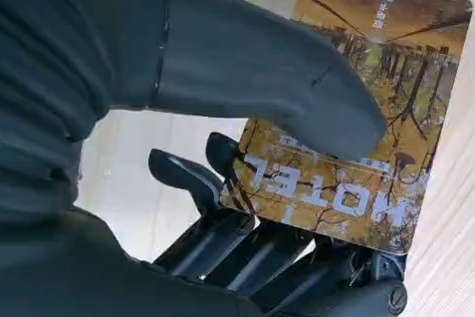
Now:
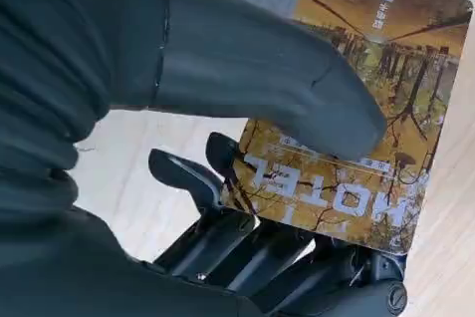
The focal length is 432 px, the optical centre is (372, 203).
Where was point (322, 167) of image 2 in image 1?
moved
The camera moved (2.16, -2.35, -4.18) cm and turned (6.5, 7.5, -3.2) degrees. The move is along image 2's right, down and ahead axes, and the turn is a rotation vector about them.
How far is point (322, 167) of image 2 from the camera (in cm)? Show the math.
Same point in image 1: it moved, so can't triangulate
Estimated depth ≈ 12.0 cm
